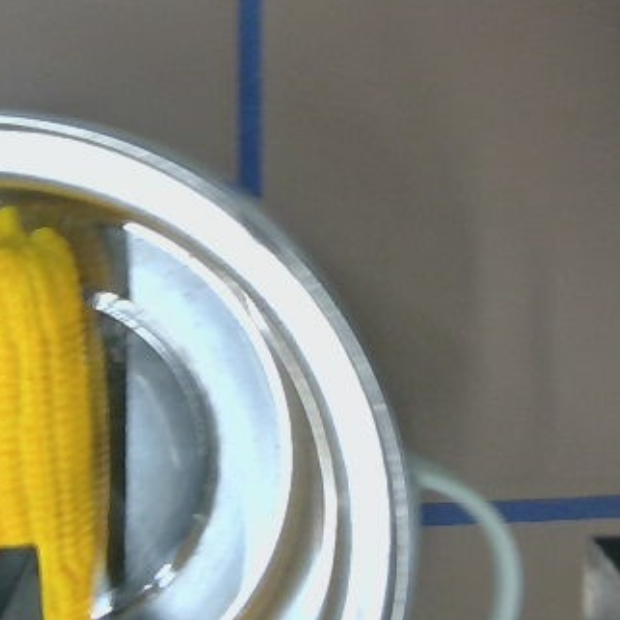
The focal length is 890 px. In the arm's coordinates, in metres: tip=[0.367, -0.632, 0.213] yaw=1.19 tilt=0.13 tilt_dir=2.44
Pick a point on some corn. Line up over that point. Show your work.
Corn: at (16, 432)
Going straight down, the gripper lands at: (258, 398)
Error right in the image ≈ -0.082 m
Error up in the image ≈ -0.002 m
Image right, in the arm's axes = (cos(yaw), sin(yaw)) = (cos(1.19), sin(1.19)) = (0.372, 0.928)
Image up, in the arm's axes = (-sin(yaw), cos(yaw)) = (-0.928, 0.372)
Move = error right × image right + error up × image up = -0.082 × (0.372, 0.928) + (-0.002) × (-0.928, 0.372) = (-0.029, -0.077) m
Goal = tip + move = (0.367, -0.632) + (-0.029, -0.077) = (0.338, -0.709) m
Distance to move = √((-0.029)² + (-0.077)²) = 0.082 m
Lined up already (within 0.02 m)? 0.082 ≥ 0.02, so no
